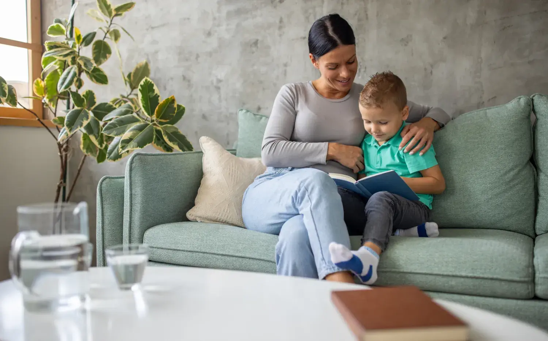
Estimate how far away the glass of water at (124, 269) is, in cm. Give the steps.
Opposite edges: (127, 243), (127, 289)
Actual size ≈ 8.4 cm
Size in pixels = 289 − 243 = 46 px
Focal length ≈ 440 px
Depth = focal length × actual size / size in pixels = 440 × 8.4 / 46 = 80.3 cm
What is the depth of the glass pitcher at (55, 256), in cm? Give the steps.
Opposite edges: (50, 203), (50, 311)
Actual size ≈ 16.8 cm
Size in pixels = 311 − 203 = 108 px
Depth = focal length × actual size / size in pixels = 440 × 16.8 / 108 = 68.4 cm
